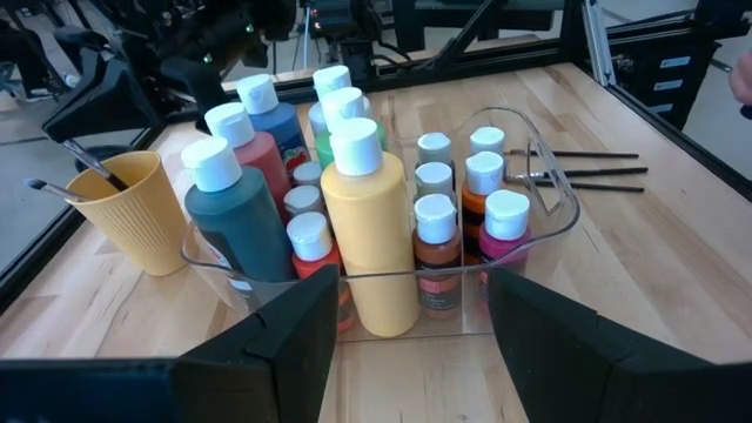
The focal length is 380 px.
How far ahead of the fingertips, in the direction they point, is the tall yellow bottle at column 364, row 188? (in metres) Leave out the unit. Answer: 0.102
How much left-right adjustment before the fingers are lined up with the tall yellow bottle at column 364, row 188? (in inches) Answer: left 0.7
